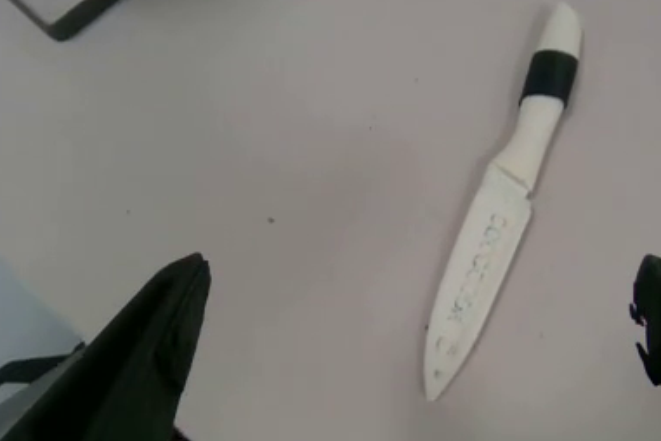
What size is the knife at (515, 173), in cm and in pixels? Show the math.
True size ≈ 18.7 cm
Edges: (425, 391), (579, 22)
Apparent size = √((579 − 425)² + (391 − 22)²) = 400 px
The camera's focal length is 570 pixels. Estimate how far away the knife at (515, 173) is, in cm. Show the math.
Depth = focal length × true size ÷ apparent size = 570 × 18.7 ÷ 400 = 26.6 cm
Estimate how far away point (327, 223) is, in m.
0.259
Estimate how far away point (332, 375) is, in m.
0.249
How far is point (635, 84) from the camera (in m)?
0.265
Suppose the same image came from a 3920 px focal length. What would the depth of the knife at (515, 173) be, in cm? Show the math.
Depth = focal length × true size ÷ apparent size = 3920 × 18.7 ÷ 400 = 183.3 cm
